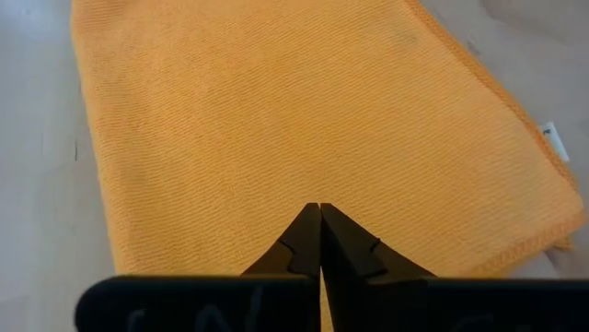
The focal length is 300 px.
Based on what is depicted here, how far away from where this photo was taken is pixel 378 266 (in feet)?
0.205

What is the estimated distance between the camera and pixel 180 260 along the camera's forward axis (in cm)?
13.9

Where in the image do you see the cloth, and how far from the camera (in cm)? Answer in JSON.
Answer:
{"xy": [304, 111], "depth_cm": 16.3}

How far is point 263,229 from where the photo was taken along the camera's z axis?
142 millimetres

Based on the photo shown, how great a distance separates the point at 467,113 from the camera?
14.9 centimetres

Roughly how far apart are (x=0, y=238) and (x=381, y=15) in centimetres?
24.8

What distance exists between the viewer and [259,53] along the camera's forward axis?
181mm

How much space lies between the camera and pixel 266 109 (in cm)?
16.6

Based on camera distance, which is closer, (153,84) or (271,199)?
(271,199)

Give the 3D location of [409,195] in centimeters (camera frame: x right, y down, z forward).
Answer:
(5.2, 1.2, 13.9)

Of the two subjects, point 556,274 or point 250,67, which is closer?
point 556,274

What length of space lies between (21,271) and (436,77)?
9.37 inches

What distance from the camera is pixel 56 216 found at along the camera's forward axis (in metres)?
0.159

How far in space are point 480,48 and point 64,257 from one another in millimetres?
247

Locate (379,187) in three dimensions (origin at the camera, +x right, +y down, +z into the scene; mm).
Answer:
(39, 9, 142)

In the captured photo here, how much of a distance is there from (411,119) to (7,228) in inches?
8.78

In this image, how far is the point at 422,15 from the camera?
17.6 cm

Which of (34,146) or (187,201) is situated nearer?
(187,201)
